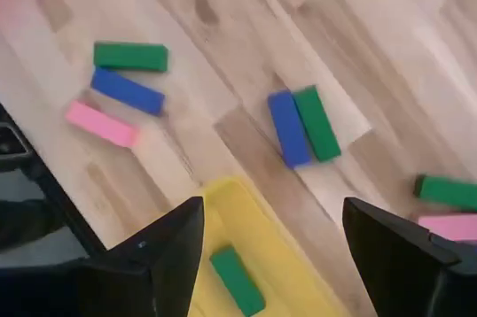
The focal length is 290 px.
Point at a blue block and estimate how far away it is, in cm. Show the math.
Location: (109, 83)
Edge pixels: (93, 76), (161, 107)
Apparent span = √((161 - 93)² + (107 - 76)²) = 75 px
True span ≈ 8.4 cm
Depth = focal length · true span / apparent span = 290 · 8.4 / 75 = 32.5 cm
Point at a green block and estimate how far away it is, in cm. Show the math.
Location: (322, 137)
Edge pixels: (303, 89), (330, 159)
Apparent span = √((330 - 303)² + (159 - 89)²) = 75 px
True span ≈ 7.4 cm
Depth = focal length · true span / apparent span = 290 · 7.4 / 75 = 28.6 cm
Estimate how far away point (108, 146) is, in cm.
32.5
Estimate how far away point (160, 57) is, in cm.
30.0
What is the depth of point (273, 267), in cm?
31.2
